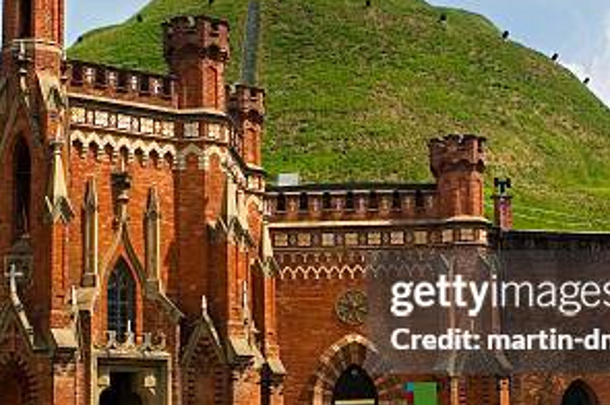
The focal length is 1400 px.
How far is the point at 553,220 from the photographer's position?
63.1 m

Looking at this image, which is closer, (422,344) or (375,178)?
(422,344)

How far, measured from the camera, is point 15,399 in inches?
1211

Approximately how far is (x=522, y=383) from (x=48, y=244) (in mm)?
15736

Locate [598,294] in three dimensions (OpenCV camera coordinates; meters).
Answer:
(8.64, 2.71, 41.64)

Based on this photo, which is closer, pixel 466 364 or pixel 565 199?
pixel 466 364

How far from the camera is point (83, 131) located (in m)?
32.4

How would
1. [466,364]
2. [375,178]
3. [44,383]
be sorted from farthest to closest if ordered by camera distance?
1. [375,178]
2. [466,364]
3. [44,383]

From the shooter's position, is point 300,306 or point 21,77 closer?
point 21,77

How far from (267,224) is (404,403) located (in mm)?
6343

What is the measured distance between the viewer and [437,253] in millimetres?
40307

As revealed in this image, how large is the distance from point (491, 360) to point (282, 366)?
6135mm

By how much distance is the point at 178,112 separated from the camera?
34.2 metres

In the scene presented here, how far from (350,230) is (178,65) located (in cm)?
837

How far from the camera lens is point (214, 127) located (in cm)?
3441

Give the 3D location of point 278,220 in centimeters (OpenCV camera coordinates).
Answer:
(-78, 51, 4055)

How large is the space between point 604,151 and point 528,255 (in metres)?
38.6

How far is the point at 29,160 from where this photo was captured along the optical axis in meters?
31.7

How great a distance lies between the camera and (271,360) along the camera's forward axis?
120ft

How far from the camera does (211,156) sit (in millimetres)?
34203

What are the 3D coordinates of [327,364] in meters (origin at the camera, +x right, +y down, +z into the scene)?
(0.64, 4.60, 39.85)

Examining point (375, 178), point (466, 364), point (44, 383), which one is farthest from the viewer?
point (375, 178)

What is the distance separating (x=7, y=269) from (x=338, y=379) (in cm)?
1219
